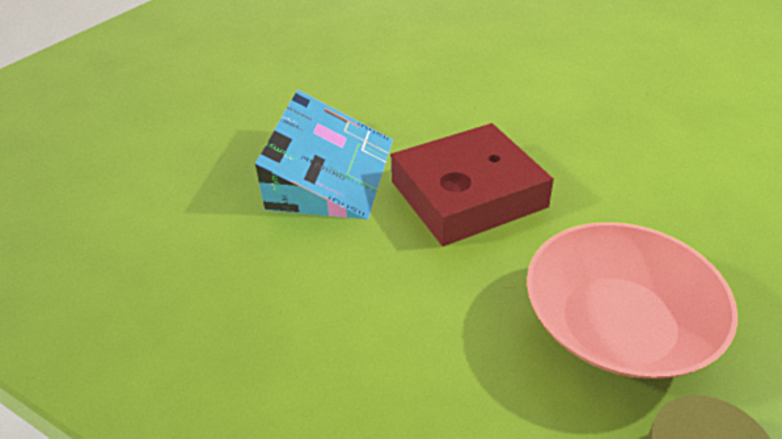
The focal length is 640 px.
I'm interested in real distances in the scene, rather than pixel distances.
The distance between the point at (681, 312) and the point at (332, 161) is 20.0 centimetres.
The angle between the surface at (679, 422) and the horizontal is 0°.
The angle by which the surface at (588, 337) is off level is 0°.
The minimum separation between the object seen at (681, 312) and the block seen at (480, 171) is 4.0 centimetres.
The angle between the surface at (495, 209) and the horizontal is 90°.
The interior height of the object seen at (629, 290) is 1.9 centimetres.
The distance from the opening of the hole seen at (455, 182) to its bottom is 0.5 centimetres.
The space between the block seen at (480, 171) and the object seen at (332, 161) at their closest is 0.7 centimetres.
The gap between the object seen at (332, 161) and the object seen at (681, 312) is 10.0 centimetres.
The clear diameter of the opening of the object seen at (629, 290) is 8.3 centimetres.
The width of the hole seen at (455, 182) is 1.7 centimetres.
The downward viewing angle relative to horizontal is 42°.
